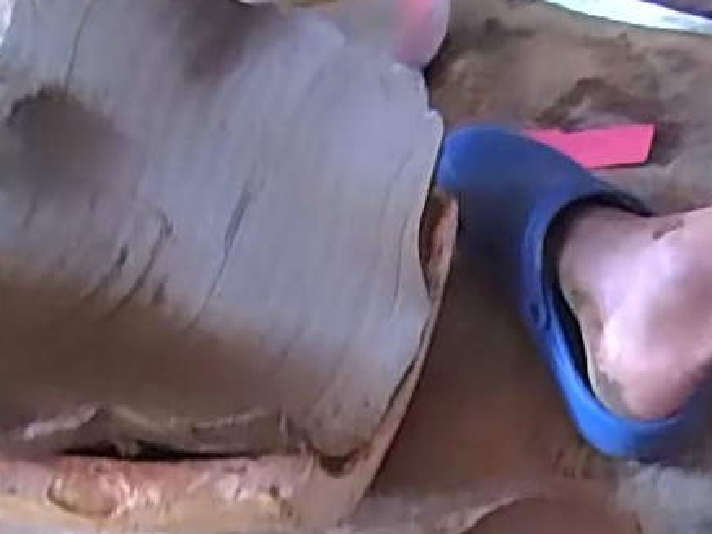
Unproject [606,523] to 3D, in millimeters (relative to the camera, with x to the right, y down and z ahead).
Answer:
(116, 119, 447)

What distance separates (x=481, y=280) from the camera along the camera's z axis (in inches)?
27.34

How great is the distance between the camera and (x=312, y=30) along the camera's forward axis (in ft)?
1.997

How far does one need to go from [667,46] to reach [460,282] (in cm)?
32.0

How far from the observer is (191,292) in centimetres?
66.8

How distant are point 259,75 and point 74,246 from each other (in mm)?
173

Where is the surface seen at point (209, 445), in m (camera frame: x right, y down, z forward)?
(-0.068, 0.085, 0.483)

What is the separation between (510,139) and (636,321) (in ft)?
0.605

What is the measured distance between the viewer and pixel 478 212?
0.667 meters

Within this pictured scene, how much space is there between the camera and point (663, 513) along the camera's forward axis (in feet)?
1.923

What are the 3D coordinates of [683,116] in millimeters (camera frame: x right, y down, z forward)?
(267, -123, 793)

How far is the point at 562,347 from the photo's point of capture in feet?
1.959

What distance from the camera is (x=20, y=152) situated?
26.28 inches

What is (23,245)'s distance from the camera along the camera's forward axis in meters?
0.673

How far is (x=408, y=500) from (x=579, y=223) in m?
0.202

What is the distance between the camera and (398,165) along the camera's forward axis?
1.933ft

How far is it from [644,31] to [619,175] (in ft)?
0.555

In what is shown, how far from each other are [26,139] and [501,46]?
41.6 centimetres
